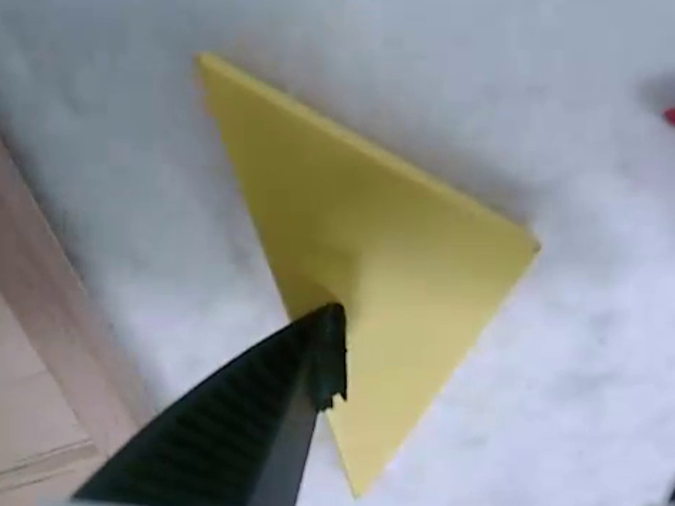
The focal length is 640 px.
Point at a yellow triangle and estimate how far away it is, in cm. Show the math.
Location: (363, 231)
Endpoints: (276, 276), (474, 202)
Size in the image = √((474 - 276)² + (276 - 202)²) = 211 px
Real size ≈ 3.9 cm
Depth = focal length × real size / size in the image = 640 × 3.9 / 211 = 11.8 cm
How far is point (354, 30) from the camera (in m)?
0.11
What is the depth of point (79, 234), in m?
0.12
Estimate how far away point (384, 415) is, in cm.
13.5
